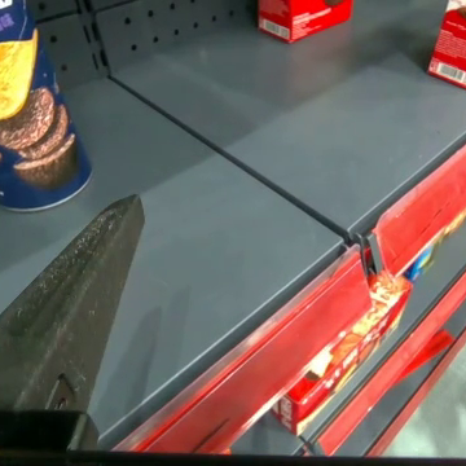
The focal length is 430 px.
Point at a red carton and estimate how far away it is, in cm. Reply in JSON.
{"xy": [289, 26], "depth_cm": 43.7}
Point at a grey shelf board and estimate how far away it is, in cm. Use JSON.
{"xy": [234, 250], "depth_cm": 25.5}
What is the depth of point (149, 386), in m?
0.201
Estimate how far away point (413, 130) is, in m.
0.344
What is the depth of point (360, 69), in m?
0.405
